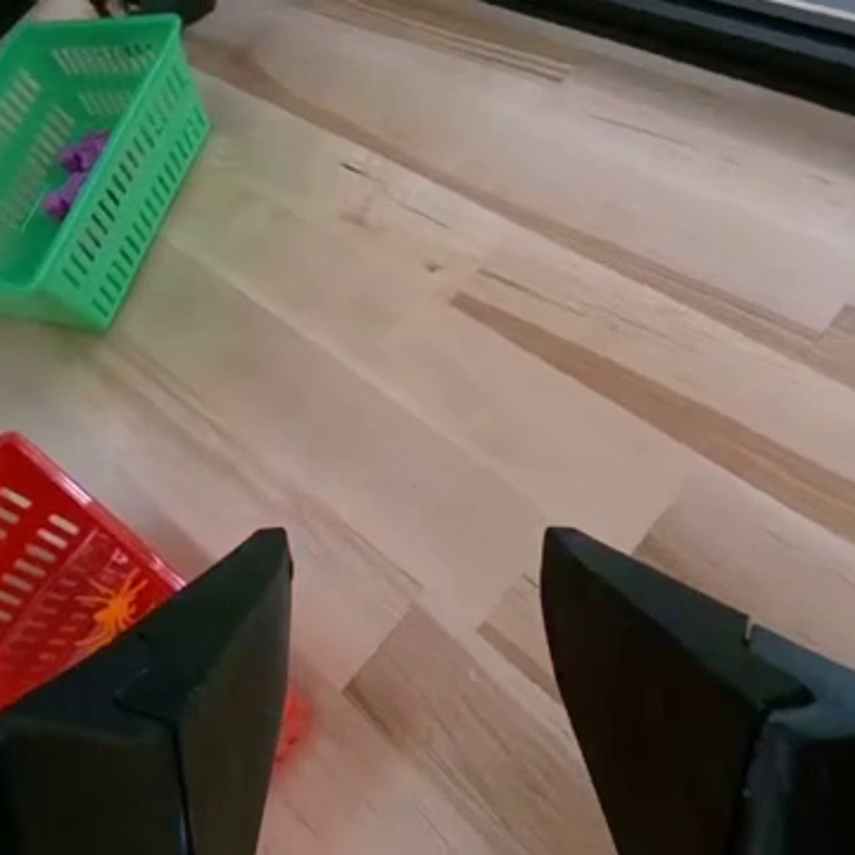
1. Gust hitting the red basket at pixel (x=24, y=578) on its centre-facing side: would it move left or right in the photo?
left
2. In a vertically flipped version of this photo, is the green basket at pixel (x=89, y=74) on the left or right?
left
